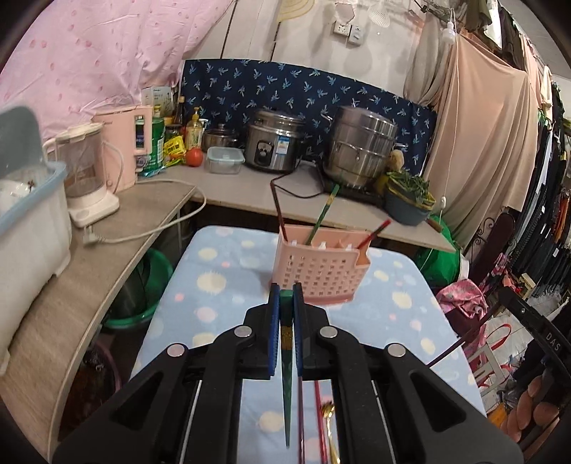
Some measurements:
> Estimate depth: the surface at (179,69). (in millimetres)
~829 mm
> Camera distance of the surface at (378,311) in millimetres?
~440 mm
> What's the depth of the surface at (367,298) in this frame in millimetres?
~473 mm
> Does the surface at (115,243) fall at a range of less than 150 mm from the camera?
no
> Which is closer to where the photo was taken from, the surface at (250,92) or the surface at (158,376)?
the surface at (158,376)
